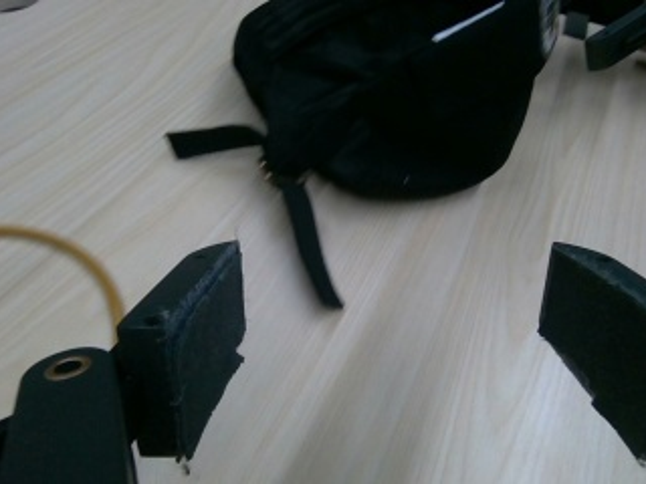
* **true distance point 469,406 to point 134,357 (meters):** 0.154
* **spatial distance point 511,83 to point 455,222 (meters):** 0.077
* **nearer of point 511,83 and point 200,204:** point 511,83
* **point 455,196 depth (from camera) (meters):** 0.254
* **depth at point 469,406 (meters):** 0.181
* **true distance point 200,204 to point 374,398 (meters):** 0.138
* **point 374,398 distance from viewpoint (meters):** 0.183
